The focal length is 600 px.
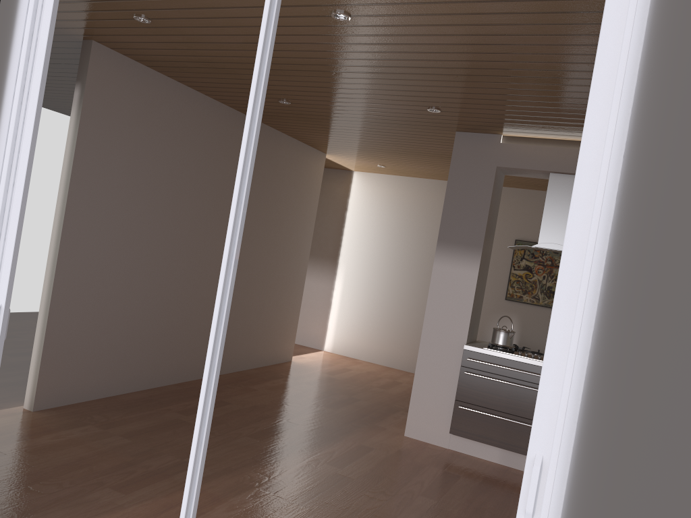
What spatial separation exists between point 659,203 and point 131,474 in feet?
10.6

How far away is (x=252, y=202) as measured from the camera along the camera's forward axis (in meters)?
6.36

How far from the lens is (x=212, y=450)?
13.6 feet

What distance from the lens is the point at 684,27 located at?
4.74ft

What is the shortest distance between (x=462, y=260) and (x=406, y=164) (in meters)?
2.59

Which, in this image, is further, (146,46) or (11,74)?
(146,46)

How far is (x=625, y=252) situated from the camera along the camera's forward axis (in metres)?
1.47

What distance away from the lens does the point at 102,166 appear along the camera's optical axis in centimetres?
452

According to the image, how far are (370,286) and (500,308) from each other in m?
1.87

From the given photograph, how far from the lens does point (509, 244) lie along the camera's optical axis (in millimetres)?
7848

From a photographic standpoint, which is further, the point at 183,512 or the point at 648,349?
the point at 183,512

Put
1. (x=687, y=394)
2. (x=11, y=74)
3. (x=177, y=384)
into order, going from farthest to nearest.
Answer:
(x=177, y=384) → (x=11, y=74) → (x=687, y=394)

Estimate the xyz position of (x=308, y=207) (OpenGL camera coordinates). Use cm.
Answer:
(-46, 65, -749)

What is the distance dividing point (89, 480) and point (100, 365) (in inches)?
62.5

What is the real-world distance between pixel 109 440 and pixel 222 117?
3.09m

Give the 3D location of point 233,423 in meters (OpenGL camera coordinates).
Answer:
(-0.89, -1.32, -4.79)

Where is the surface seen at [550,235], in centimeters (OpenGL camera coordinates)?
(168, 19, -491)

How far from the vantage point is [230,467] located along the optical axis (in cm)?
389

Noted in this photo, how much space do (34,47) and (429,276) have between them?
21.0ft

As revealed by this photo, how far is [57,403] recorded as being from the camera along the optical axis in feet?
14.7

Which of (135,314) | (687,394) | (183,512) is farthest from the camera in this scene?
(135,314)

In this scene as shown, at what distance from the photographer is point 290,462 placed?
4.16 meters

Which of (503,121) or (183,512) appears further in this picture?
(503,121)
